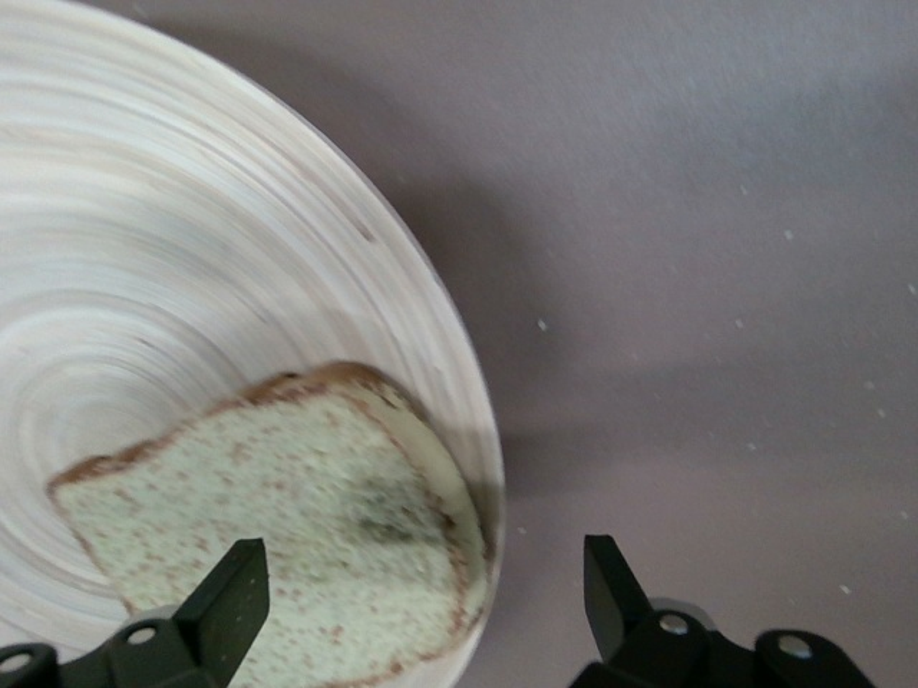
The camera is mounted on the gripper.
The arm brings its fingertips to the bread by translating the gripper 37 mm to the left, 17 mm up and 25 mm forward.
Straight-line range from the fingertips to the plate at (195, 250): 130 mm.
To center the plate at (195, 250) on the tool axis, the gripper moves 84 mm to the left and 90 mm up.
